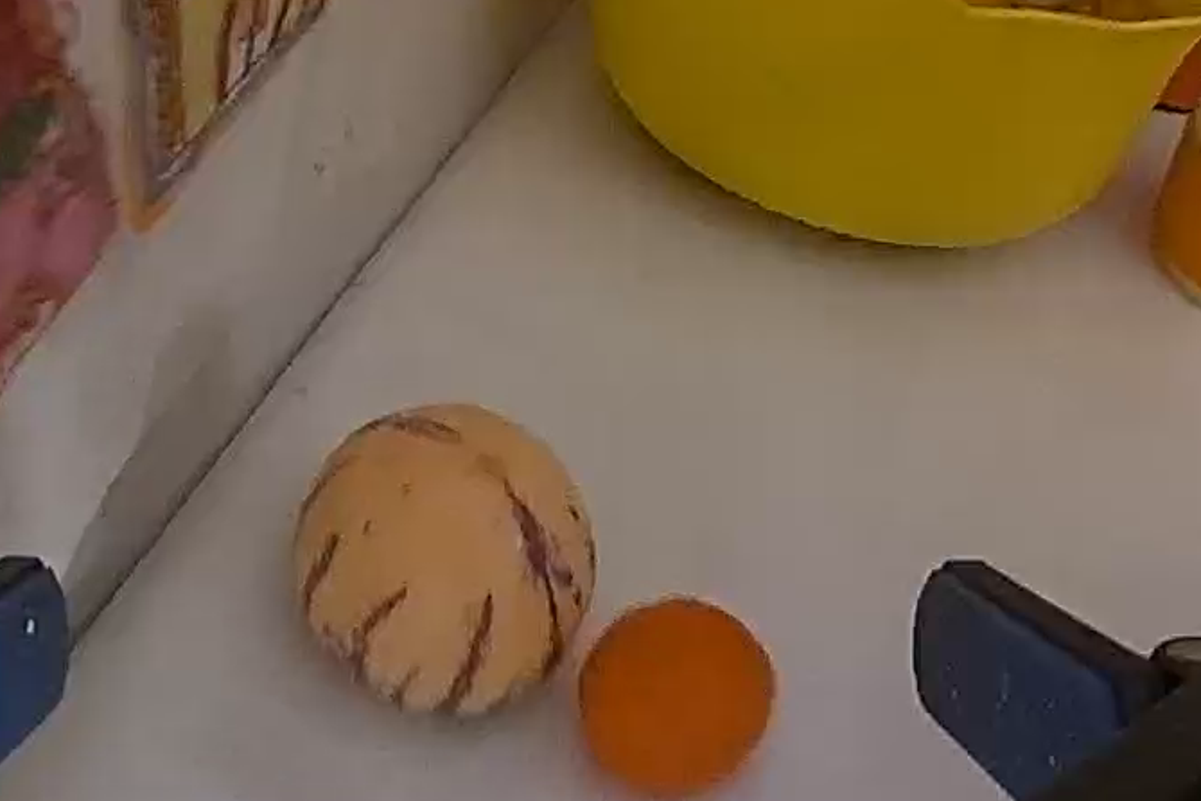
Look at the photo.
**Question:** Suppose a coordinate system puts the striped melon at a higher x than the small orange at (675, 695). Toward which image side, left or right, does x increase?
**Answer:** Left

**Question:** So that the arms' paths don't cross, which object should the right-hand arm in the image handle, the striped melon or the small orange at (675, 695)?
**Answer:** The small orange

